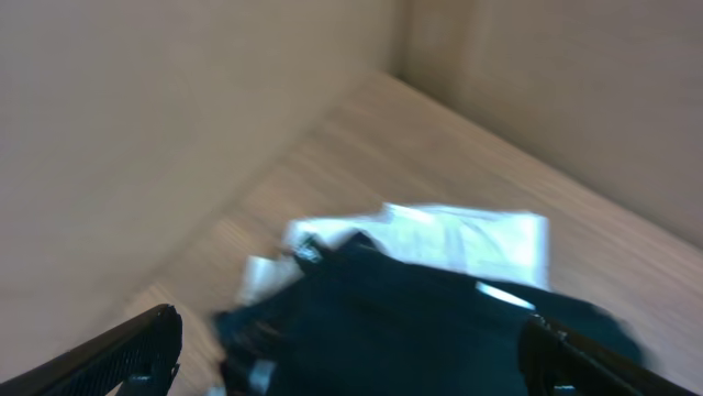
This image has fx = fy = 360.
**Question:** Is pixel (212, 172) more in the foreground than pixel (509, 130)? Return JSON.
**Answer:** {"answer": true}

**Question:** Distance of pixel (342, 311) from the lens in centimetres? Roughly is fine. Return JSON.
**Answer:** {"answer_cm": 26}

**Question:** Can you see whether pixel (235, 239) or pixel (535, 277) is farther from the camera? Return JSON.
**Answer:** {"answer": "pixel (235, 239)"}

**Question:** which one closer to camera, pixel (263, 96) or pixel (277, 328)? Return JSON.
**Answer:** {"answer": "pixel (277, 328)"}

